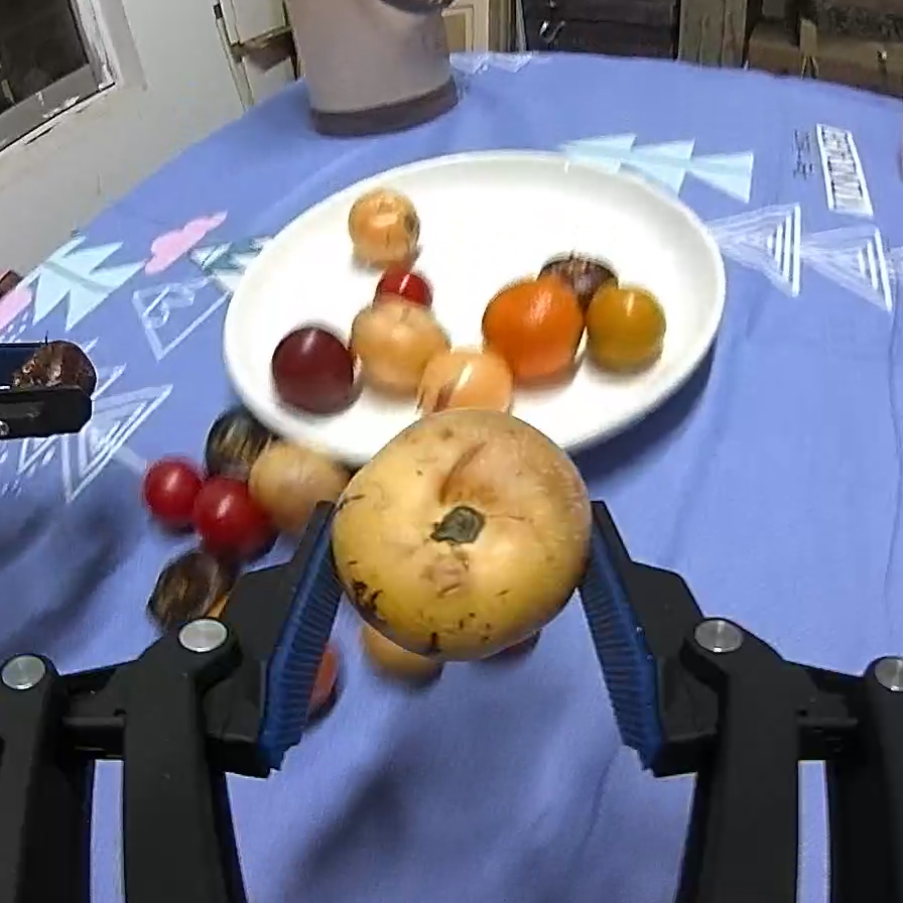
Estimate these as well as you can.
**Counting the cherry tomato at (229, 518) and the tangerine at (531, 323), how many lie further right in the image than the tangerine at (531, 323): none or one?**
none

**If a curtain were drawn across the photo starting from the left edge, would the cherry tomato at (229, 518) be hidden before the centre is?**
yes

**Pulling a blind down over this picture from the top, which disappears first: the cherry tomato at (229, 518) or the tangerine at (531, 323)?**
the tangerine

